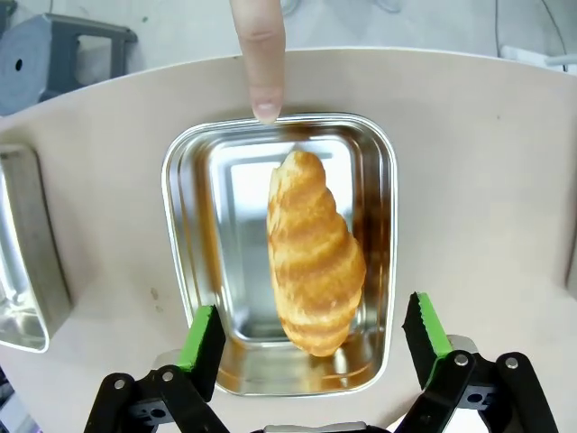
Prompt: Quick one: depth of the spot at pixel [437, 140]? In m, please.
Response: 0.215m.

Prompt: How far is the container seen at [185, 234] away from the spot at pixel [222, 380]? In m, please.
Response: ~0.112m

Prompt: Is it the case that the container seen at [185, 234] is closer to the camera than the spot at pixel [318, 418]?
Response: Yes.

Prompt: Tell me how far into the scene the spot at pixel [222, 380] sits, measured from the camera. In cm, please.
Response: The camera is 21.7cm from the spot at pixel [222, 380].

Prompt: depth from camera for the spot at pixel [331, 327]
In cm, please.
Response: The depth is 18.3cm.

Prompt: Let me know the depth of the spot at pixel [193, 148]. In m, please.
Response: I'd say 0.183m.

